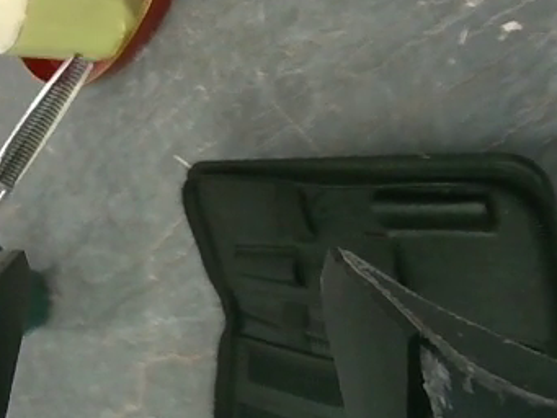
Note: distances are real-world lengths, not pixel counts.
Prompt: How far is the spot at pixel column 152, row 250 located from the spot at pixel column 123, row 108? A rough figure will do.
Response: 124 millimeters

Prompt: Please report the distance between the lens and the spot at pixel column 147, row 395. A rough figure will do.
Response: 519 millimeters

Prompt: What depth would a depth sensor at the camera report for the spot at pixel column 134, row 152? A rough figure will do.
Response: 520 millimeters

Prompt: the spot at pixel column 77, row 409 further from lens than the spot at pixel column 152, row 250
Response: Yes

Prompt: Does the spot at pixel column 111, row 294 lie beyond 400 millimeters of the camera?
Response: Yes

Prompt: Distance of the spot at pixel column 111, row 204 from the lens? A rough figure will do.
Response: 545 millimeters

Prompt: Along the viewing direction, how far away is the spot at pixel column 123, row 108? A rough figure will do.
Response: 528 millimeters

